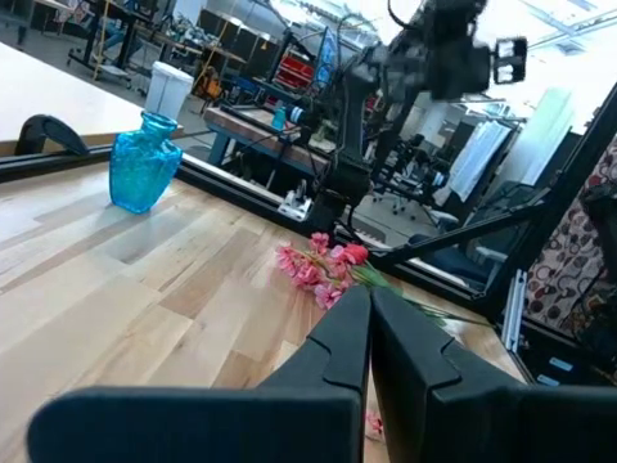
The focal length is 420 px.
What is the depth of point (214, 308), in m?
0.437
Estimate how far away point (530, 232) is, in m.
0.738
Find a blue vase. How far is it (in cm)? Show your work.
Position in the image: (147, 156)
Edge pixels: (119, 206), (164, 116)
Size in the image = sqrt((164 - 119)^2 + (206 - 116)^2) = 101 px
True size ≈ 13.1 cm
Distance from the camera = focal length * true size / size in the image = 420 * 13.1 / 101 = 54.5 cm
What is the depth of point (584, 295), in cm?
266.0
